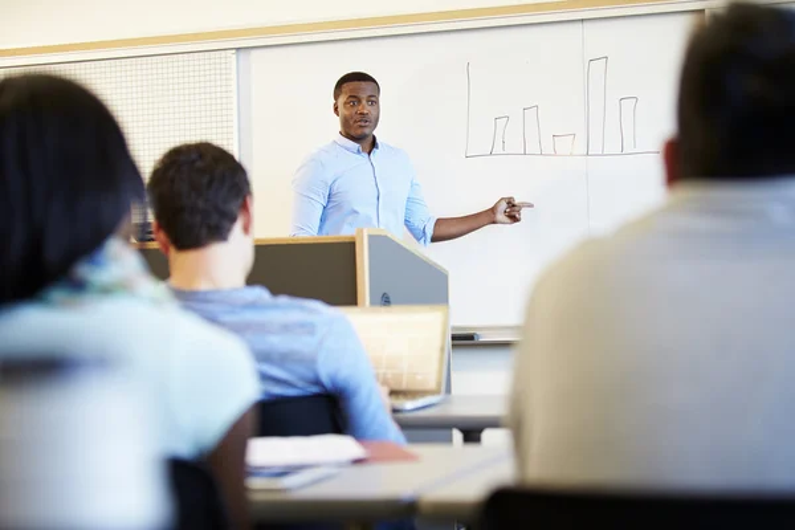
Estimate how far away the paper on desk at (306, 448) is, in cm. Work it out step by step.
Opposite edges: (245, 456), (366, 451)
Real size ≈ 19.5 cm
Size in pixels = √((366 - 245)² + (456 - 451)²) = 121 px
Focal length ≈ 1710 px
Distance = focal length × real size / size in pixels = 1710 × 19.5 / 121 = 275.6 cm
